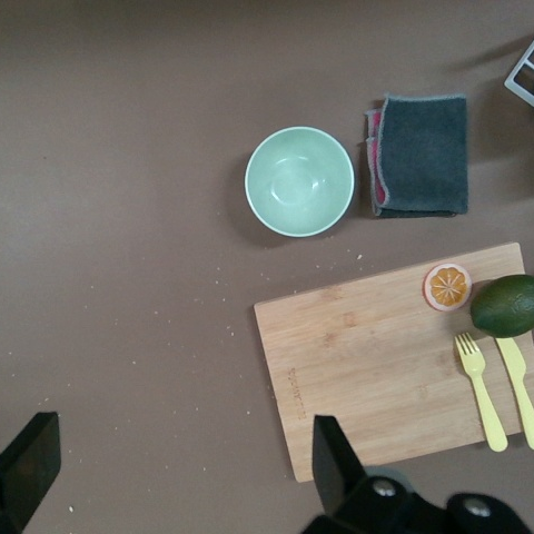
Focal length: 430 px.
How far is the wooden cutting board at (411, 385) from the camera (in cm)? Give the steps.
Actual size ≈ 23.7 cm
Endpoints: (385, 273), (427, 453)
Size in pixels = √((427 − 385)² + (453 − 273)²) = 185 px
Depth = focal length × actual size ÷ size in pixels = 430 × 23.7 ÷ 185 = 55.1 cm
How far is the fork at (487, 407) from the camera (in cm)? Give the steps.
Actual size ≈ 15.6 cm
Endpoints: (464, 333), (501, 449)
Size in pixels = √((501 − 464)² + (449 − 333)²) = 122 px
Depth = focal length × actual size ÷ size in pixels = 430 × 15.6 ÷ 122 = 55.0 cm
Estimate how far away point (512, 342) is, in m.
0.521
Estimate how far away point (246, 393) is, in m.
0.553
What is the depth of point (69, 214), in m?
0.538
